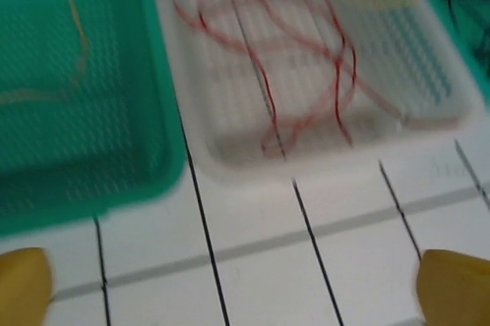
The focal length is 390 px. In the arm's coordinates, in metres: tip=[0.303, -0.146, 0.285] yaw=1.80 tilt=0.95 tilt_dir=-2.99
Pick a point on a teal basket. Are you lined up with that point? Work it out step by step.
Teal basket: pixel (96, 149)
Going straight down, the gripper lands at: (194, 313)
Error right in the image: about -0.107 m
Error up in the image: about 0.151 m
Image right, in the arm's axes = (cos(yaw), sin(yaw)) = (cos(1.80), sin(1.80)) = (-0.227, 0.974)
Image up, in the arm's axes = (-sin(yaw), cos(yaw)) = (-0.974, -0.227)
Move = error right * image right + error up * image up = -0.107 * (-0.227, 0.974) + 0.151 * (-0.974, -0.227) = (-0.123, -0.138) m
Target = tip + move = (0.303, -0.146) + (-0.123, -0.138) = (0.180, -0.284) m
Distance to move = sqrt((-0.123)^2 + (-0.138)^2) = 0.185 m
Lined up (within 0.02 m)? 0.185 >= 0.02, so no
